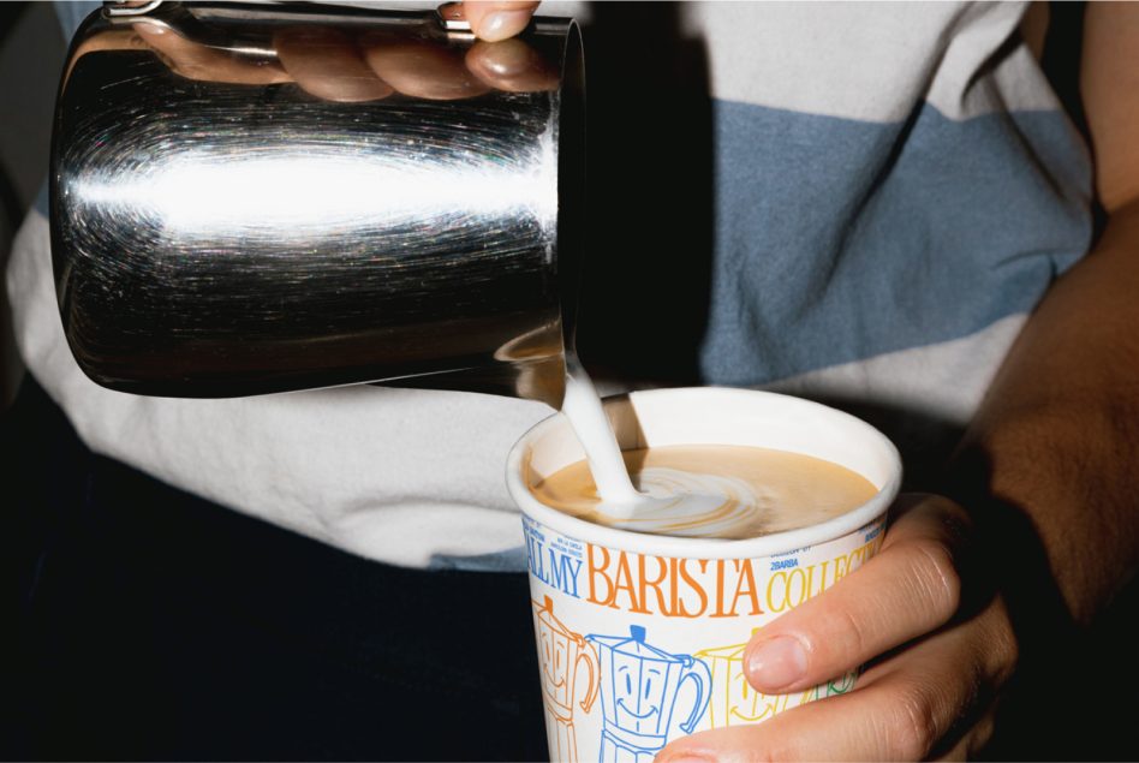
Prompt: The coffee cup rim @ (711, 546), length end to end?
(a) 28 centimetres
(b) 9 centimetres
(c) 16 centimetres
Response: b

Prompt: Distance of the coffee cup rim @ (711, 546) from the lens?
(a) 23 centimetres
(b) 37 centimetres
Response: b

